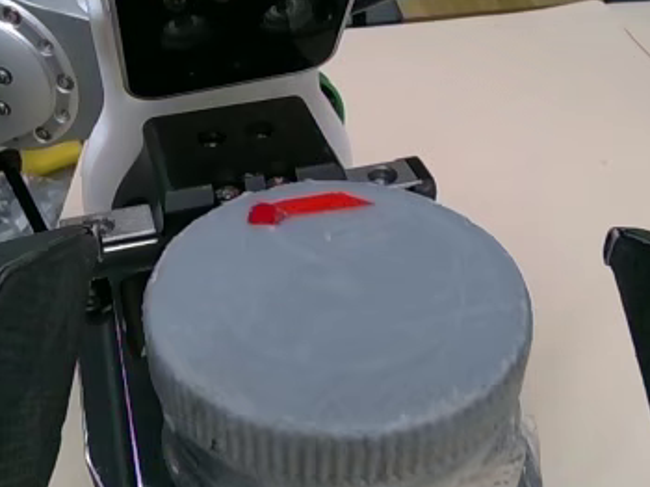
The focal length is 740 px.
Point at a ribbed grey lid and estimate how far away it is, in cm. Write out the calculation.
Position in the image: (335, 348)
Opposite edges: (147, 335), (530, 335)
Size in the image = 530 - 147 = 383 px
Actual size ≈ 4.3 cm
Distance from the camera = focal length * actual size / size in the image = 740 * 4.3 / 383 = 8.3 cm
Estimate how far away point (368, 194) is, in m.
0.109
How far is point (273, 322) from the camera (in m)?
0.082
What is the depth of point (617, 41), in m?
0.546
